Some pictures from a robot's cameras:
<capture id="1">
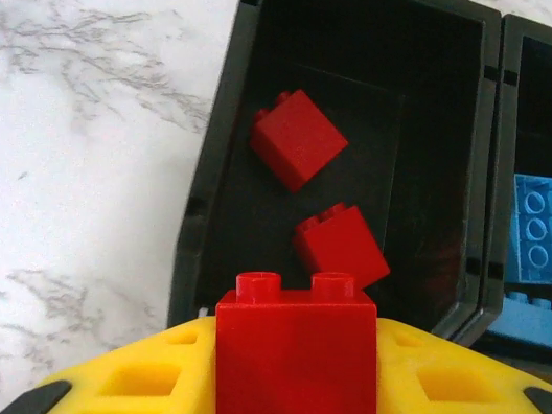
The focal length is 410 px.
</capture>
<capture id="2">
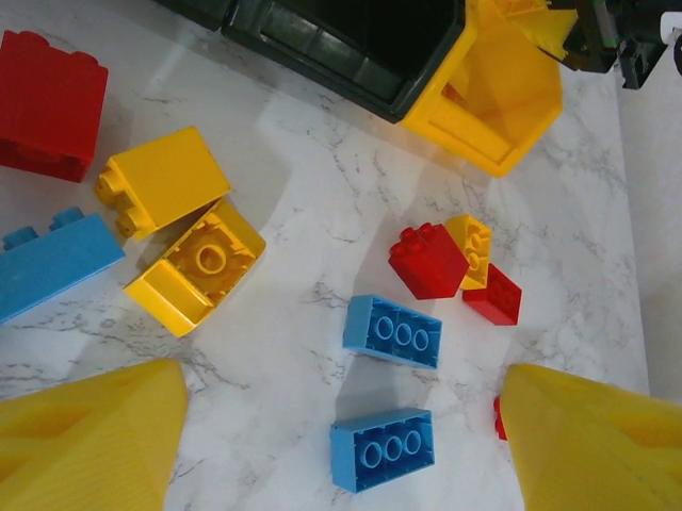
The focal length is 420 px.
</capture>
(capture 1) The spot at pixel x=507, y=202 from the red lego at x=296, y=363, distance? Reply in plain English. They're about 13.4 centimeters apart.
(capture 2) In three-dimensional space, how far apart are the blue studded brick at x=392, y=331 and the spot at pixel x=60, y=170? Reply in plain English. approx 18.2 centimeters
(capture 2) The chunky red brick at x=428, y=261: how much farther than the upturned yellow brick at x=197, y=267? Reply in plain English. 8.2 centimeters behind.
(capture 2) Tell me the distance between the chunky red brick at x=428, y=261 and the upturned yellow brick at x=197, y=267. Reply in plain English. My estimate is 14.3 centimeters.
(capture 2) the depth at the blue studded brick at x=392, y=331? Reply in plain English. 24.5 centimeters from the camera.
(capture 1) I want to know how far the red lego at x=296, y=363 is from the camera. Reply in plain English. The camera is 7.8 centimeters from the red lego at x=296, y=363.
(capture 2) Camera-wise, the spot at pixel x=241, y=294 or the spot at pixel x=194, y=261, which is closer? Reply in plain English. I'd say the spot at pixel x=194, y=261.
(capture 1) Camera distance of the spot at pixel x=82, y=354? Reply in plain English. 20.4 centimeters.
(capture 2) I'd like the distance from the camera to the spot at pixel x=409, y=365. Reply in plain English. Its depth is about 26.1 centimeters.
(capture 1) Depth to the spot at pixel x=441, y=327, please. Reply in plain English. Close to 16.5 centimeters.
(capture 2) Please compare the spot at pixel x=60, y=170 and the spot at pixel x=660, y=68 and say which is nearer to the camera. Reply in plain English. The closer one is the spot at pixel x=60, y=170.
